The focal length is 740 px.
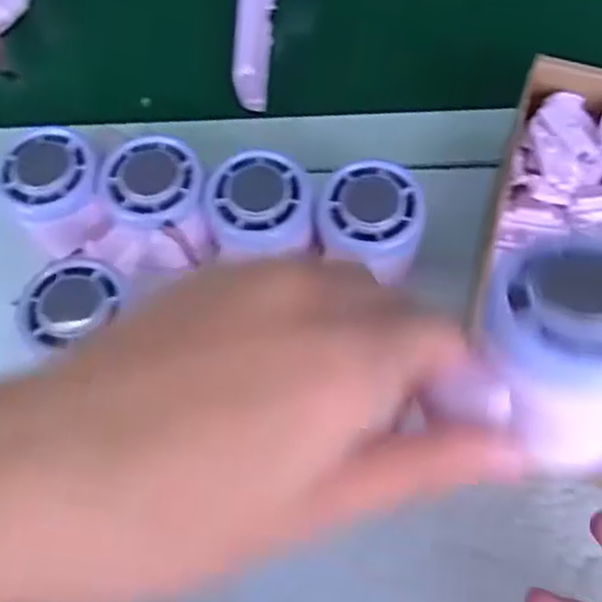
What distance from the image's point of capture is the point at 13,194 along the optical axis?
400mm

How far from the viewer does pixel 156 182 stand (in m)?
0.396

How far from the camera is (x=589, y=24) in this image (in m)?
1.330

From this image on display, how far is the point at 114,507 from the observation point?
160 mm

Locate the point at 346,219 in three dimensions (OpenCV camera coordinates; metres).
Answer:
(0.025, -0.041, 0.377)

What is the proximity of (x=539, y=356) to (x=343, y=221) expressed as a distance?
199 millimetres

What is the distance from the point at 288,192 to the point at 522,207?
0.127 m

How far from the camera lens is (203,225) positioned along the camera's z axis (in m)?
0.386

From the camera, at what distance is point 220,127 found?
482 millimetres

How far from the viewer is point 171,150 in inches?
15.93

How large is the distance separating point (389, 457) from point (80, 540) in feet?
0.240

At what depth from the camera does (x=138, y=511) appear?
16.0cm

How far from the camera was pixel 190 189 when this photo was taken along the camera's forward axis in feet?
1.287

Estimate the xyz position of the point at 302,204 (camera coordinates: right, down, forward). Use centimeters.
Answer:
(0.2, -4.9, 38.3)

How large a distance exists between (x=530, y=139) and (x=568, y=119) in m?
0.022

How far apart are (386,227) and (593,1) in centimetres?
115.7

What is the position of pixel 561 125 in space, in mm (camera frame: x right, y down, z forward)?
(137, -91, 378)
